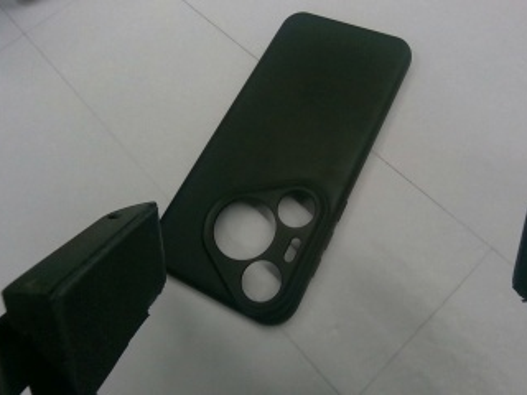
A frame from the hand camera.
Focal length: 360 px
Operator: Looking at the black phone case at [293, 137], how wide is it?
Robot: 3.0 inches
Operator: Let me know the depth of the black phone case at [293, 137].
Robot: 7.2 inches
